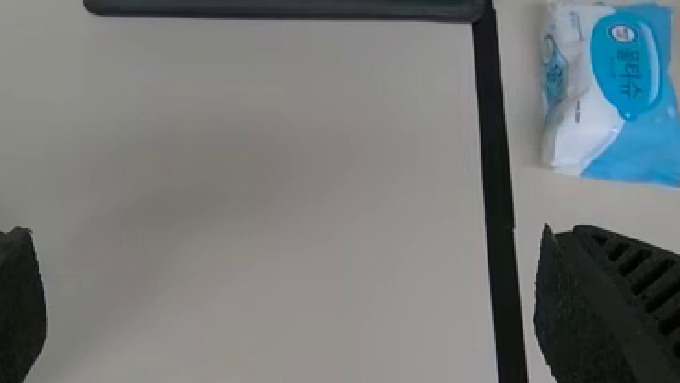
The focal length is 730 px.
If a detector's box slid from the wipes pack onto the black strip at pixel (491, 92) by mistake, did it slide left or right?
Left.

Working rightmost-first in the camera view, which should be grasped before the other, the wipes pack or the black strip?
The wipes pack.

